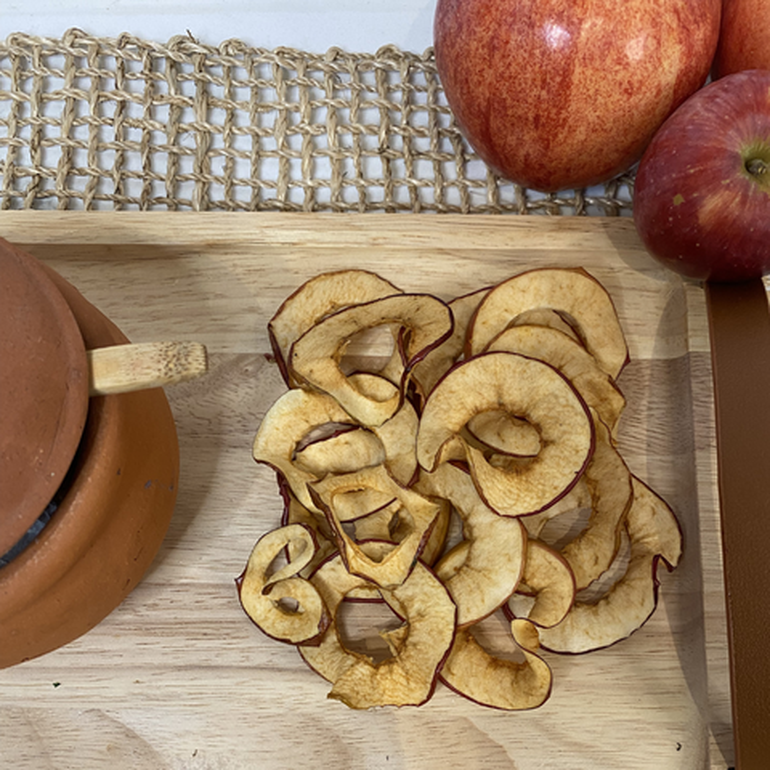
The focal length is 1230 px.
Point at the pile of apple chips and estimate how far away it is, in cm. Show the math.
Position in the image: (443, 459)
Opposite edges: (421, 703), (469, 295)
Size in pixels = √((469 - 421)² + (703 - 295)²) = 411 px
Real size ≈ 15.3 cm
Depth = focal length · real size / size in pixels = 1230 · 15.3 / 411 = 45.8 cm
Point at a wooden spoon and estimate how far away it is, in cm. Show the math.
Position in the image: (143, 366)
Opposite edges: (89, 374), (207, 358)
Size in pixels = √((207 - 89)² + (374 - 358)²) = 119 px
Real size ≈ 3.6 cm
Depth = focal length · real size / size in pixels = 1230 · 3.6 / 119 = 37.2 cm
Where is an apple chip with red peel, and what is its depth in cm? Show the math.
Position in the image: (518, 401)
Opposite edges: (441, 380), (579, 474)
Size in pixels = √((579 - 441)² + (474 - 380)²) = 167 px
Real size ≈ 6.1 cm
Depth = focal length · real size / size in pixels = 1230 · 6.1 / 167 = 44.9 cm
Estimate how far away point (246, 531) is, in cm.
47.2
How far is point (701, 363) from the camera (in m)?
0.480
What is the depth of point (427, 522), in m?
0.453
